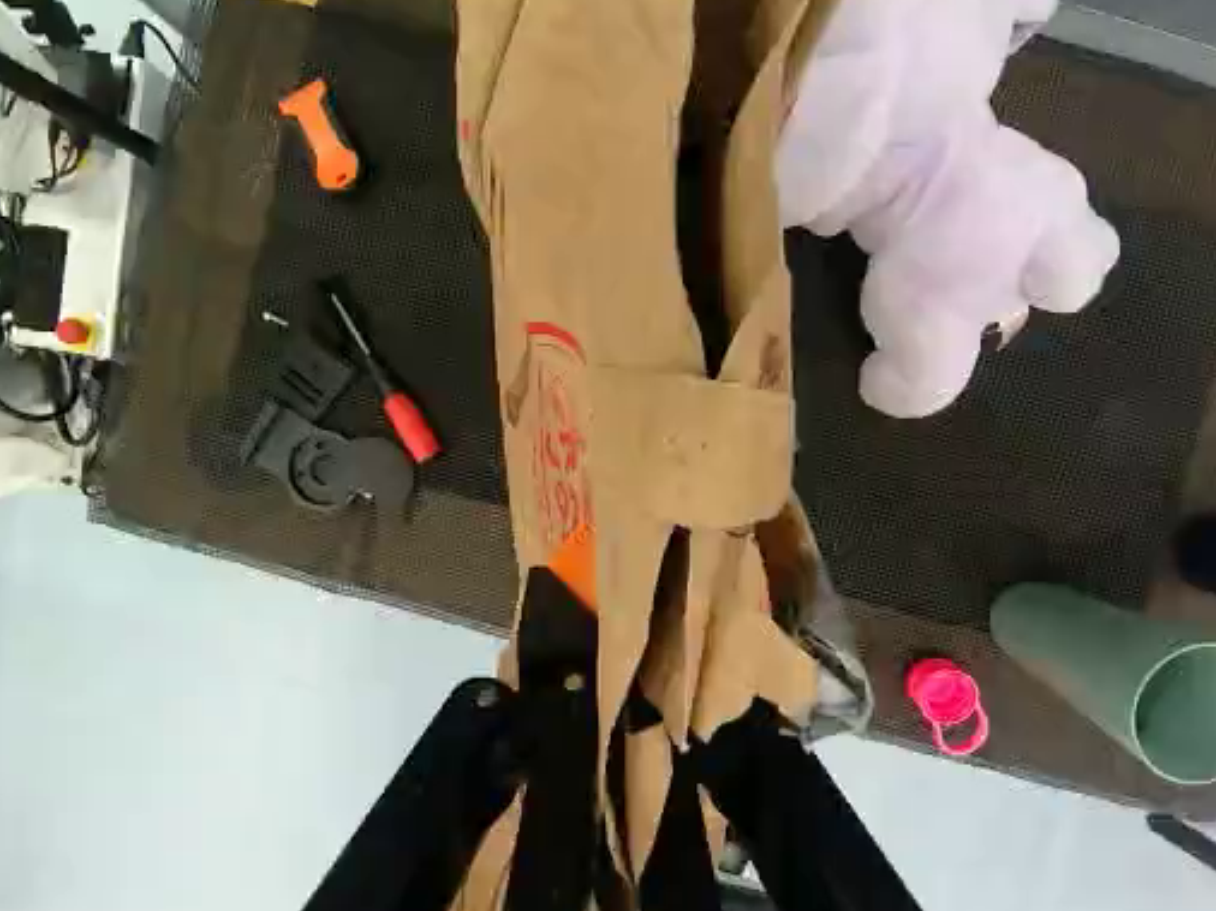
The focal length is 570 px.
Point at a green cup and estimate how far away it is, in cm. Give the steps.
Pixel: (1181, 698)
Edge pixels: (1100, 726), (1154, 619)
Size in the image = sqrt((1154 - 1100)**2 + (726 - 619)**2) = 120 px
Real size ~ 7.8 cm
Depth = focal length * real size / size in the image = 570 * 7.8 / 120 = 37.0 cm
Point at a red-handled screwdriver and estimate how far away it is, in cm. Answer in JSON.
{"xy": [412, 429], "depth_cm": 49.9}
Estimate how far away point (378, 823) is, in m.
0.097
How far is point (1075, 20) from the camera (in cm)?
45.9
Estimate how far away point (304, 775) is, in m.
1.229
